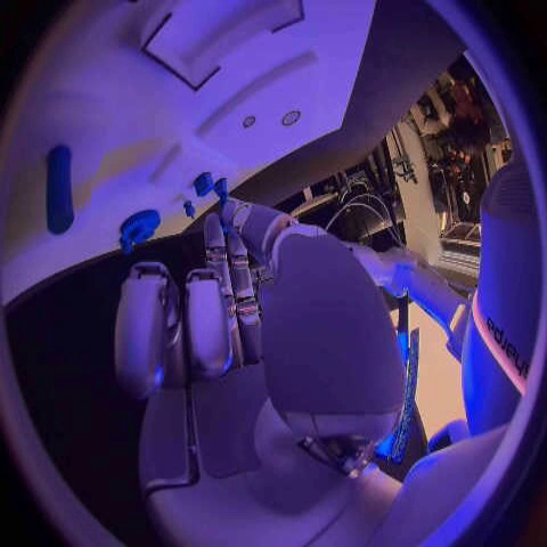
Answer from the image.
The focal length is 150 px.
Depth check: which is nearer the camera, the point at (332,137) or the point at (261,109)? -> the point at (261,109)
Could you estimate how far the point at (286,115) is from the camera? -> 13.0 centimetres
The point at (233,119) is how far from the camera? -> 10.6 centimetres
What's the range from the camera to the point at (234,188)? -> 27.5 centimetres
